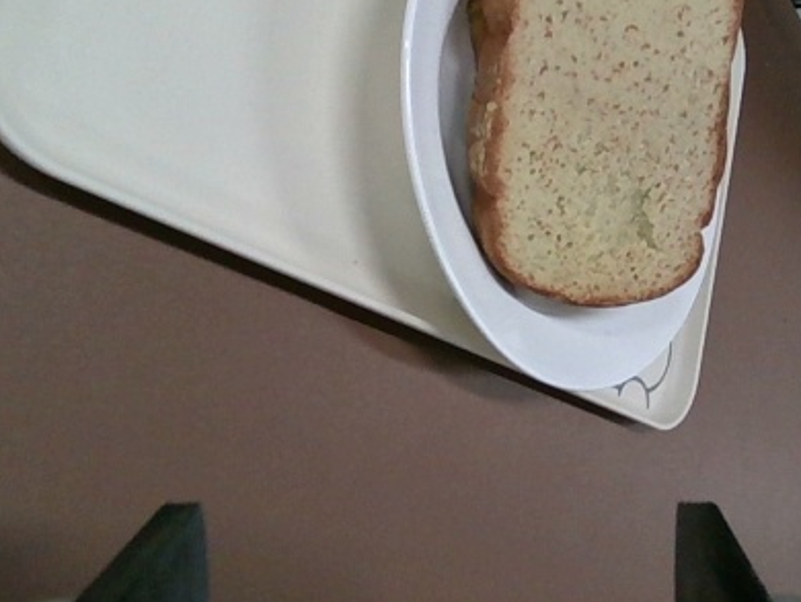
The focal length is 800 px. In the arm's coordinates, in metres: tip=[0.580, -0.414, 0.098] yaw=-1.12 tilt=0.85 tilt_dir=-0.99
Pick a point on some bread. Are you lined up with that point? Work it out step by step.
Bread: at (602, 35)
Going straight down, the gripper lands at: (197, 437)
Offset right in the picture ~ 0.145 m
Offset up in the picture ~ 0.133 m
Picture right, in the arm's axes = (cos(yaw), sin(yaw)) = (cos(-1.12), sin(-1.12)) = (0.436, -0.900)
Picture up, in the arm's axes = (-sin(yaw), cos(yaw)) = (0.900, 0.436)
Move = offset right * picture right + offset up * picture up = 0.145 * (0.436, -0.900) + 0.133 * (0.900, 0.436) = (0.183, -0.073) m
New position = tip + move = (0.580, -0.414) + (0.183, -0.073) = (0.763, -0.487) m
Length of the move = sqrt(0.183**2 + (-0.073)**2) = 0.197 m
Lined up (within 0.02 m)? 0.197 >= 0.02, so no
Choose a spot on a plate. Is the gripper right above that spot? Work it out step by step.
Plate: at (576, 348)
Going straight down, the gripper lands at: (197, 437)
Offset right in the picture ~ 0.160 m
Offset up in the picture ~ 0.008 m
Picture right, in the arm's axes = (cos(yaw), sin(yaw)) = (cos(-1.12), sin(-1.12)) = (0.436, -0.900)
Picture up, in the arm's axes = (-sin(yaw), cos(yaw)) = (0.900, 0.436)
Move = offset right * picture right + offset up * picture up = 0.160 * (0.436, -0.900) + 0.008 * (0.900, 0.436) = (0.077, -0.141) m
New position = tip + move = (0.580, -0.414) + (0.077, -0.141) = (0.657, -0.555) m
Length of the move = sqrt(0.077**2 + (-0.141)**2) = 0.161 m
Lined up (within 0.02 m)? 0.161 >= 0.02, so no
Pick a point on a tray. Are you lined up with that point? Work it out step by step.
Tray: at (183, 15)
Going straight down, the gripper lands at: (197, 437)
Offset right in the picture ~ -0.002 m
Offset up in the picture ~ 0.124 m
Picture right, in the arm's axes = (cos(yaw), sin(yaw)) = (cos(-1.12), sin(-1.12)) = (0.436, -0.900)
Picture up, in the arm's axes = (-sin(yaw), cos(yaw)) = (0.900, 0.436)
Move = offset right * picture right + offset up * picture up = -0.002 * (0.436, -0.900) + 0.124 * (0.900, 0.436) = (0.111, 0.056) m
New position = tip + move = (0.580, -0.414) + (0.111, 0.056) = (0.691, -0.358) m
Length of the move = sqrt(0.111**2 + 0.056**2) = 0.124 m
Lined up (within 0.02 m)? 0.124 >= 0.02, so no
